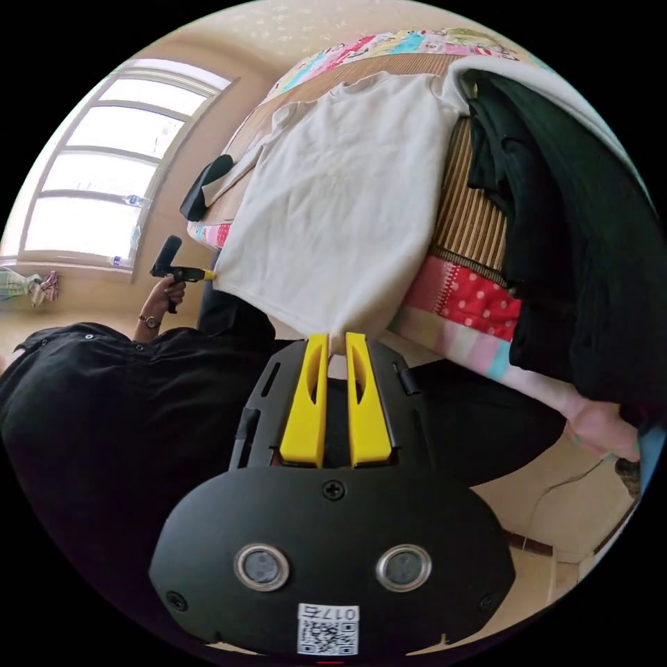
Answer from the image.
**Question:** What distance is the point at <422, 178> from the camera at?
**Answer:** 20.3 cm.

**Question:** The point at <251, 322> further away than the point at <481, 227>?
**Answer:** Yep.

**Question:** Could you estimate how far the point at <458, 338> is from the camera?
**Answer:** 23.6 cm.

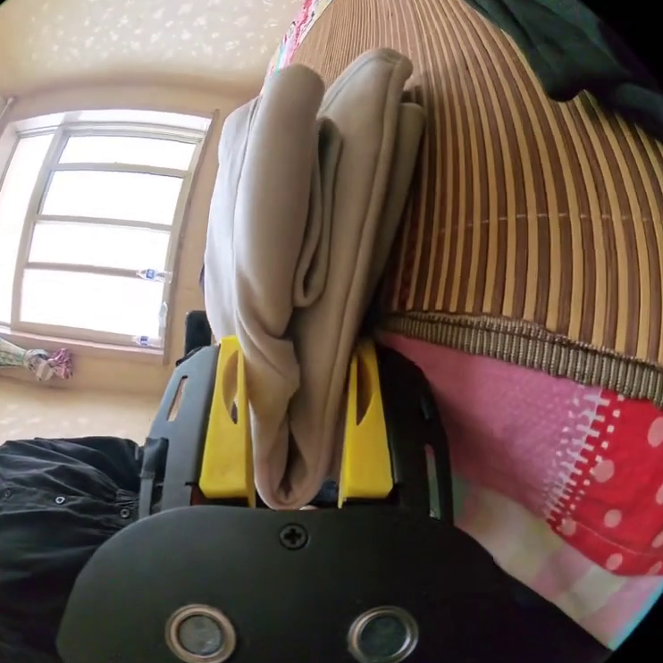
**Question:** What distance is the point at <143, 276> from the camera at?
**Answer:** 164.4 cm.

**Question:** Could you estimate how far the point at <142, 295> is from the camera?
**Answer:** 170.0 cm.

